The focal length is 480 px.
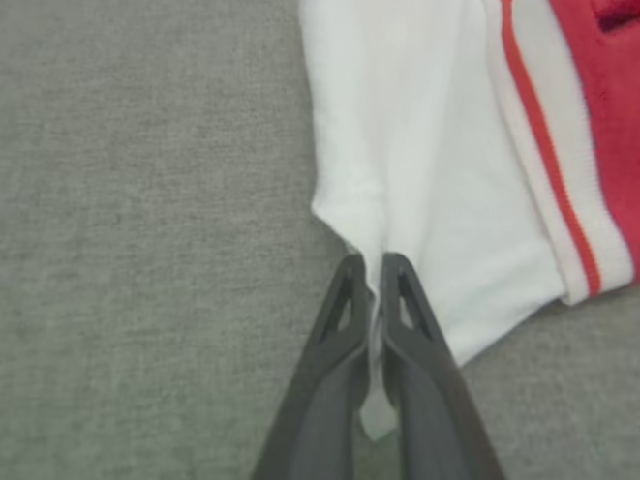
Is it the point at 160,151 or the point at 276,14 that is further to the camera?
the point at 276,14

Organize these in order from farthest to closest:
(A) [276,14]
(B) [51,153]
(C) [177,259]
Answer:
1. (A) [276,14]
2. (B) [51,153]
3. (C) [177,259]

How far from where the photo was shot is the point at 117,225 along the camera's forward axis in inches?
5.06

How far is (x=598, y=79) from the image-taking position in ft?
0.38

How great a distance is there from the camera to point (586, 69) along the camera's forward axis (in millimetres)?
117

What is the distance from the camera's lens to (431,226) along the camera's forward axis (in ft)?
0.38

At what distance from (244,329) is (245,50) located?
9.9 centimetres

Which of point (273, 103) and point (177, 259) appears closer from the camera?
point (177, 259)

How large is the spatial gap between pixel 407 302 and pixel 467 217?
0.04 m

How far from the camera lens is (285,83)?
0.497ft

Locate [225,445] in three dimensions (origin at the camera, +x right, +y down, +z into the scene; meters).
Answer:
(-0.019, 0.042, 0.099)

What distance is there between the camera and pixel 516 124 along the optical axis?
124 millimetres

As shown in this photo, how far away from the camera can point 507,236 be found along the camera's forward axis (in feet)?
0.37

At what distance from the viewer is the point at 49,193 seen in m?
0.14

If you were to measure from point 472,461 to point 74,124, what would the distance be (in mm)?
145

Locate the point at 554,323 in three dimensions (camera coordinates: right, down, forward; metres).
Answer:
(0.055, 0.020, 0.105)

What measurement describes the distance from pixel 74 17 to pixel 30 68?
0.03 meters

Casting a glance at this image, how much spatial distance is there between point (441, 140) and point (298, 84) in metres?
0.05

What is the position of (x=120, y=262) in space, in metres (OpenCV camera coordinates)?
(-0.048, 0.006, 0.123)

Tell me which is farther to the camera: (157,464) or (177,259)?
(177,259)

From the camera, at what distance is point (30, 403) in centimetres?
10.8

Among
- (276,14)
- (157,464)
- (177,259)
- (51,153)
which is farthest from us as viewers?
(276,14)

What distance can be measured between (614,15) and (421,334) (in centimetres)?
11.5
